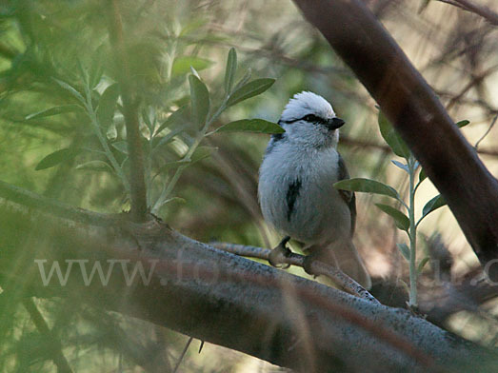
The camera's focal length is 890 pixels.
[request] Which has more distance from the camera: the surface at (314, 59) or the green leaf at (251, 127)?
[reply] The surface at (314, 59).
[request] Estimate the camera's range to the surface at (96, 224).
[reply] 46.9 cm.
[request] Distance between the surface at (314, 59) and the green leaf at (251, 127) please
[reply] 27.1 cm.
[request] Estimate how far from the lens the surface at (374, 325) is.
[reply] 48.5 cm.
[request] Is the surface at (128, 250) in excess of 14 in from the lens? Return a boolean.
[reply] True
